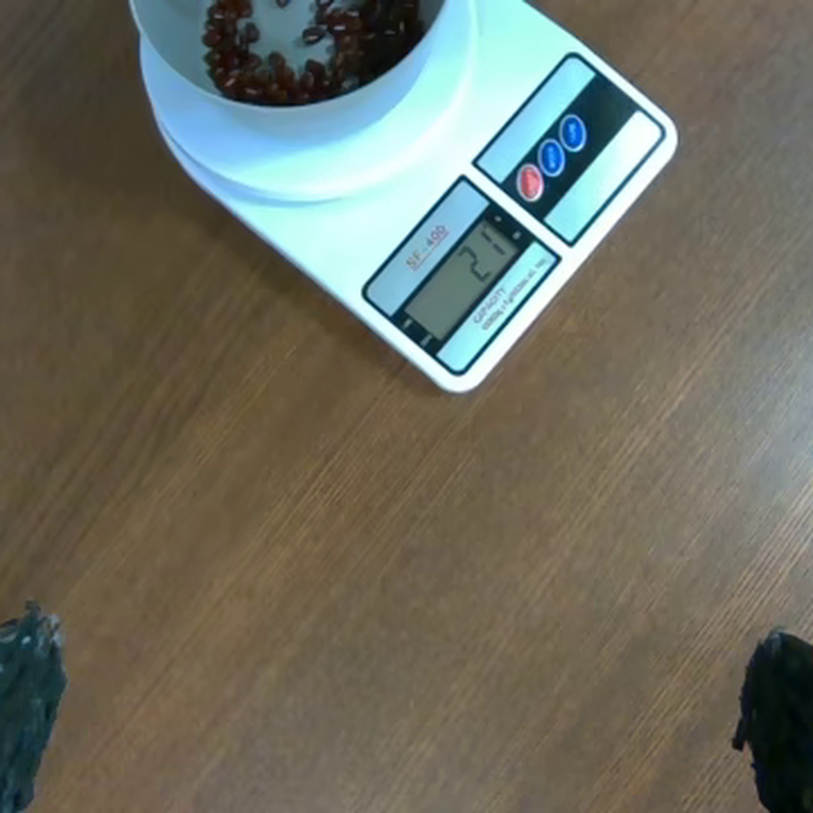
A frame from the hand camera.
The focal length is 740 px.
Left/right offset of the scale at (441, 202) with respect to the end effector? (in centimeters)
Right by 1.1 cm.
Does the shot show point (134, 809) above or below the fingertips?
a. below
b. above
a
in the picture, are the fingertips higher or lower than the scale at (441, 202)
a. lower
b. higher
a
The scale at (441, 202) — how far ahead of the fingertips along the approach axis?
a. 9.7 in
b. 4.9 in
a
